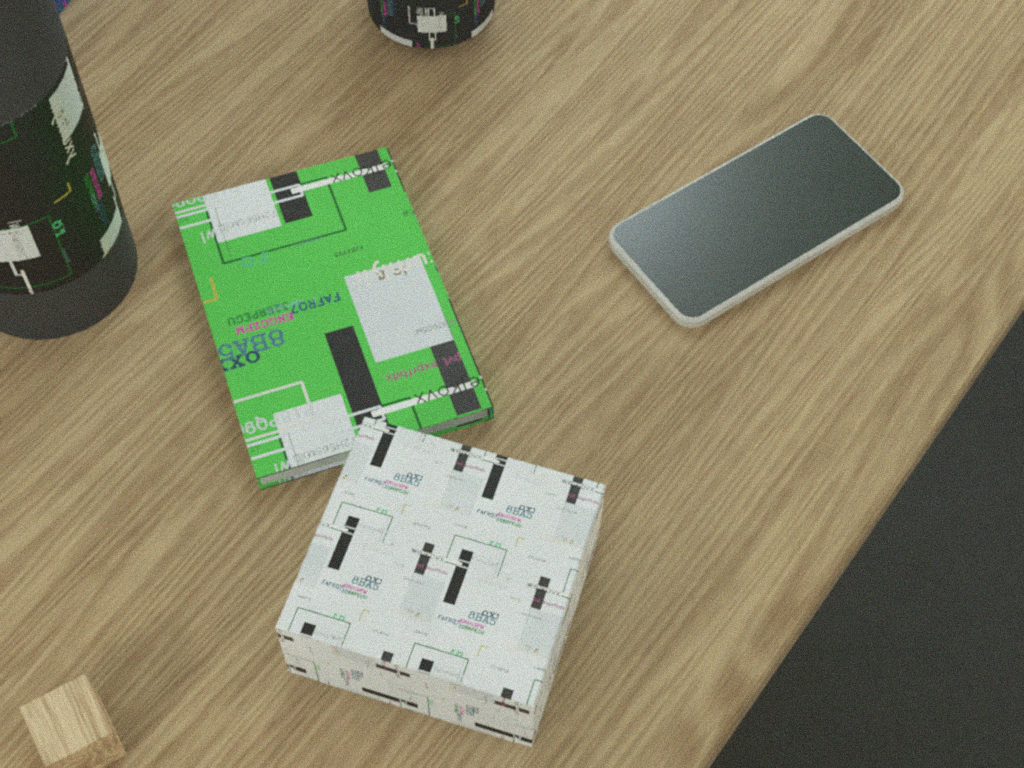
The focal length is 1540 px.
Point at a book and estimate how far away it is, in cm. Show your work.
Position in the image: (328, 313)
Edges: (216, 347), (440, 278)
Size in the image = √((440 − 216)² + (347 − 278)²) = 234 px
Physical size ≈ 11.7 cm
Distance from the camera = focal length × physical size ÷ size in the image = 1540 × 11.7 ÷ 234 = 77.0 cm
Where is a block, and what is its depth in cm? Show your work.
Position in the image: (72, 727)
Edges: (37, 748), (106, 714)
Size in the image = √((106 − 37)² + (748 − 714)²) = 77 px
Physical size ≈ 3.0 cm
Distance from the camera = focal length × physical size ÷ size in the image = 1540 × 3.0 ÷ 77 = 60.0 cm
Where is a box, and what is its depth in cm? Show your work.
Position in the image: (443, 580)
Edges: (314, 537), (572, 617)
Size in the image = √((572 − 314)² + (617 − 537)²) = 270 px
Physical size ≈ 11.6 cm
Distance from the camera = focal length × physical size ÷ size in the image = 1540 × 11.6 ÷ 270 = 66.2 cm
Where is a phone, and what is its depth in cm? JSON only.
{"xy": [754, 219], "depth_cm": 80.5}
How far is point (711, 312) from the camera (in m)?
0.775
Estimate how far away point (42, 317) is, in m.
0.755
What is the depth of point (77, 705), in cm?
64.2
